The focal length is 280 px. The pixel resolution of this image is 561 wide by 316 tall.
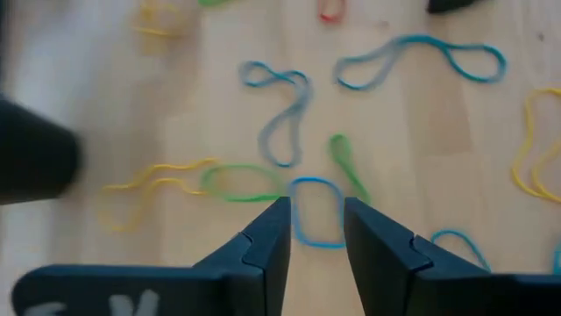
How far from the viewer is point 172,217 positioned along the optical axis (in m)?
0.275

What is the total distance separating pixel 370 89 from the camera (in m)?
0.252

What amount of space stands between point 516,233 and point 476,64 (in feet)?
0.450

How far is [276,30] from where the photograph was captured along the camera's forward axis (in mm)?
285

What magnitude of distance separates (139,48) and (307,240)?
28.1cm

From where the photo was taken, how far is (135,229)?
28.2 cm

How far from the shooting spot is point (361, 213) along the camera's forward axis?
89 mm

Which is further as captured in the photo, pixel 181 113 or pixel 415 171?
pixel 181 113

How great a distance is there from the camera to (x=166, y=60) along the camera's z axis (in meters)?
0.311

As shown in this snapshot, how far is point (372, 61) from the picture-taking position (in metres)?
0.257

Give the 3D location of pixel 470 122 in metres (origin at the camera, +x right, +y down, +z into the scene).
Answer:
(0.152, -0.031, 0.229)

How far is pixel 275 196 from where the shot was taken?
10.04 inches

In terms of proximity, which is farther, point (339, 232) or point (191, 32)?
point (191, 32)

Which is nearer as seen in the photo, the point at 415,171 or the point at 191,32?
the point at 415,171

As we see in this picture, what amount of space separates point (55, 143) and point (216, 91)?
0.546 ft

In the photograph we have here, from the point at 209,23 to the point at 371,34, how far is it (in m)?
0.170

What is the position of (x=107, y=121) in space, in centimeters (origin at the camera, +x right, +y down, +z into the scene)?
(-19.6, -4.4, 31.5)

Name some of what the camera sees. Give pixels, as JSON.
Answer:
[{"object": "green band", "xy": [241, 183]}, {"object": "small blue band", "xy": [317, 211]}]
